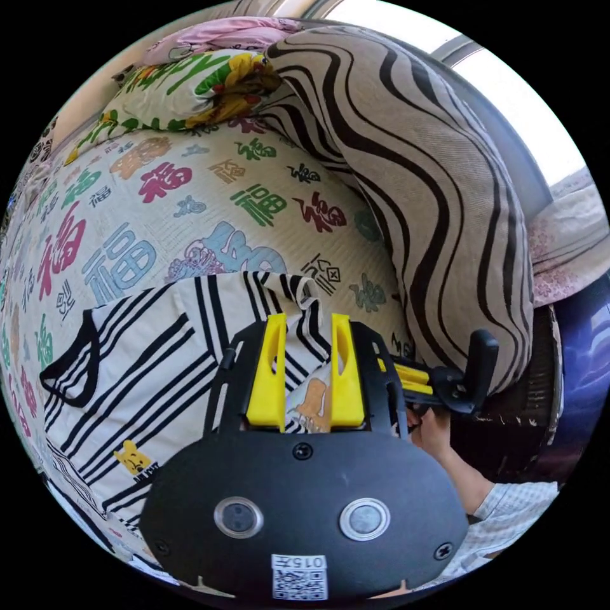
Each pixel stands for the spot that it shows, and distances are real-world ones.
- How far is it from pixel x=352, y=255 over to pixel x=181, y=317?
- 404mm
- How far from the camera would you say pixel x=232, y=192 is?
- 345mm
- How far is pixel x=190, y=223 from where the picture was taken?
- 293mm
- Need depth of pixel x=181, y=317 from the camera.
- 253mm
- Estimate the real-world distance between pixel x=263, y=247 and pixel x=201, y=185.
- 237mm
